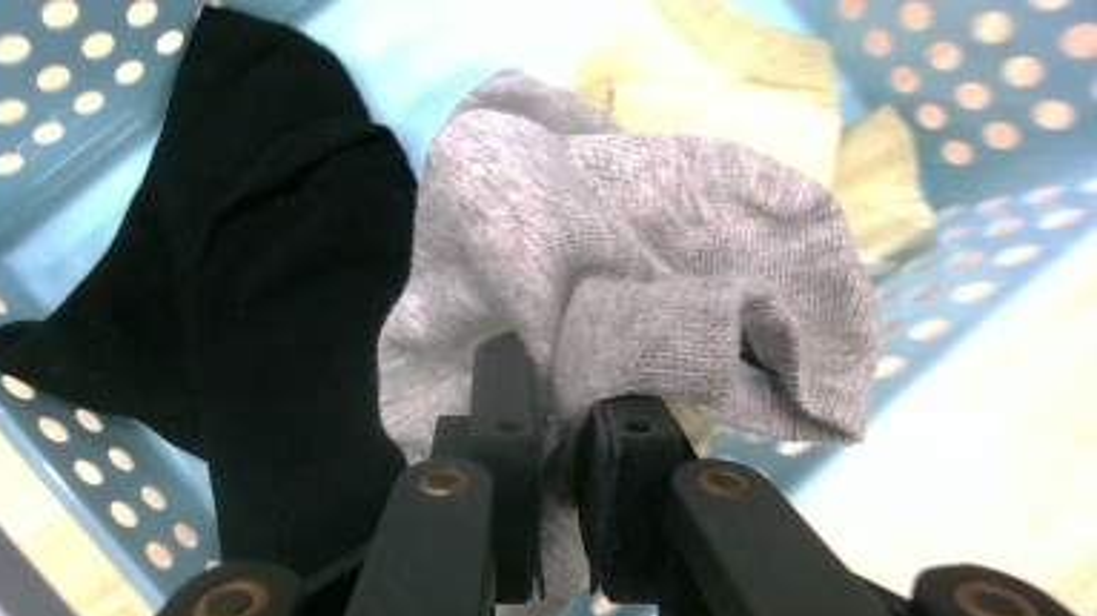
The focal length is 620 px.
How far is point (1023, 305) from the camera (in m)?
0.141
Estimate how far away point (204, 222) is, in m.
0.189
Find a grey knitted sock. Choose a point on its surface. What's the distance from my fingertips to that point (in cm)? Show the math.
Where the fingertips would meet: at (543, 385), depth ≈ 11.4 cm
Grey knitted sock: at (651, 250), depth ≈ 11.2 cm
Forward = object depth − fingertip depth = 11.2 − 11.4 = -0.2 cm
Right of the fingertips ≈ 1.9 cm
Down from the fingertips ≈ -2.4 cm
Straight-line distance = √(forward² + right² + down²) = √((-0.2)² + 1.9² + (-2.4)²) = 3.1 cm
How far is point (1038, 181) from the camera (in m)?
0.180
